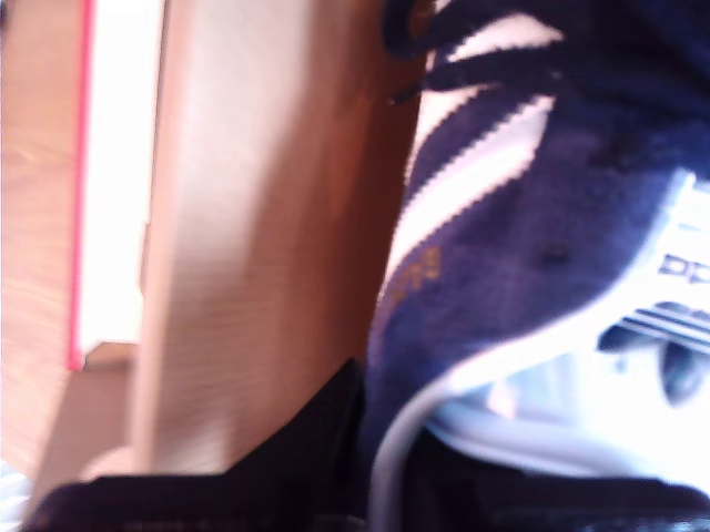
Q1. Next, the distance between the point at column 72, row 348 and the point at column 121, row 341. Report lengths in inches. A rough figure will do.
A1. 1 inch

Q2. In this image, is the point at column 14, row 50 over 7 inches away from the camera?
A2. yes

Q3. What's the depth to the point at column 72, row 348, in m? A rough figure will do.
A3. 0.32 metres

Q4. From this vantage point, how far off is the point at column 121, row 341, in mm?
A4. 327 millimetres

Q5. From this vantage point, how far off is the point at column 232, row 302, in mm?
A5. 144 millimetres

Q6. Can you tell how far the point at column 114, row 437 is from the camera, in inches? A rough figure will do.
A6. 10 inches

